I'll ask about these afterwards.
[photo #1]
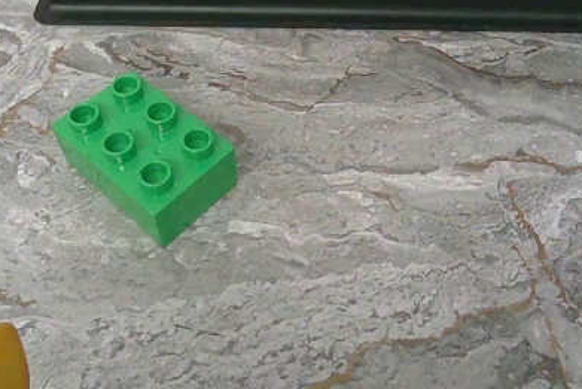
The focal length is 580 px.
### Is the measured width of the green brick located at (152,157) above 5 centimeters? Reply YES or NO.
NO

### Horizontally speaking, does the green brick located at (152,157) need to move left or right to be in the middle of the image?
right

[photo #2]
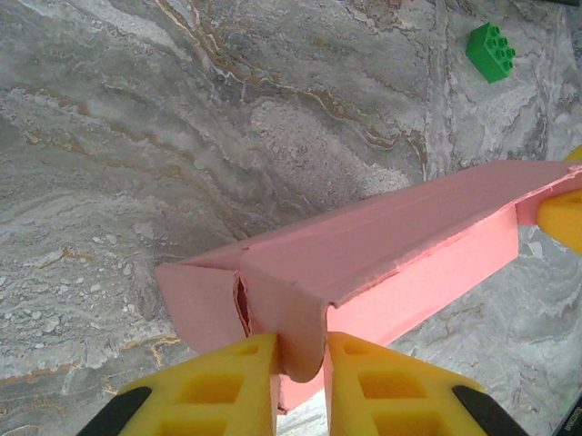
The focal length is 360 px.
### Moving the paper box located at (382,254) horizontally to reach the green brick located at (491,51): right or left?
right

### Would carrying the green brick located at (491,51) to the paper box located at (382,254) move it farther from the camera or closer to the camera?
closer

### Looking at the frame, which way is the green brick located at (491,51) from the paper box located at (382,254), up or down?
up

